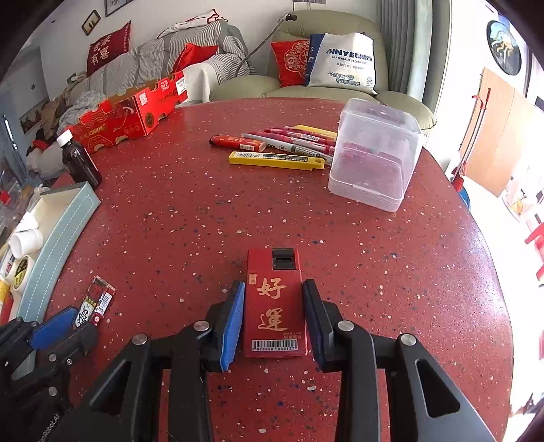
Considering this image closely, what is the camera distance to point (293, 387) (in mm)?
90

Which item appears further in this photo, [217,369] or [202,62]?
[202,62]

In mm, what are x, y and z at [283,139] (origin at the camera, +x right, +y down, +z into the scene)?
(12, -114, 237)

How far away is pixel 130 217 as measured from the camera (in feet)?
0.581

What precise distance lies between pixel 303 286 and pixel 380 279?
58mm

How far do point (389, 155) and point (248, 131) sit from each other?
0.675ft

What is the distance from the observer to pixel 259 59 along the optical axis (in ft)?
3.525

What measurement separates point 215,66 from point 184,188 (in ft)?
3.208

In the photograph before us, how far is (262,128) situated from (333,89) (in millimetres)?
687

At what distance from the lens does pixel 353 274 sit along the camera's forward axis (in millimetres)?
133

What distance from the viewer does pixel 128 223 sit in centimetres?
17.1

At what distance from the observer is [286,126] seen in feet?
0.886

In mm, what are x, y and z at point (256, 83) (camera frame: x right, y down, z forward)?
(-80, -680, 775)

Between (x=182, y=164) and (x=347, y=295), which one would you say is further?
(x=182, y=164)

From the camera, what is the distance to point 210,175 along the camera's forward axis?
0.687ft

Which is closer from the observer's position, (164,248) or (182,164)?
(164,248)

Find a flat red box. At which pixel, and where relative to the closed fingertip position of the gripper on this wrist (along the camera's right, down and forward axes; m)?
[274,306], offset (-0.001, 0.004, -0.019)

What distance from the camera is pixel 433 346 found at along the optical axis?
3.64 inches
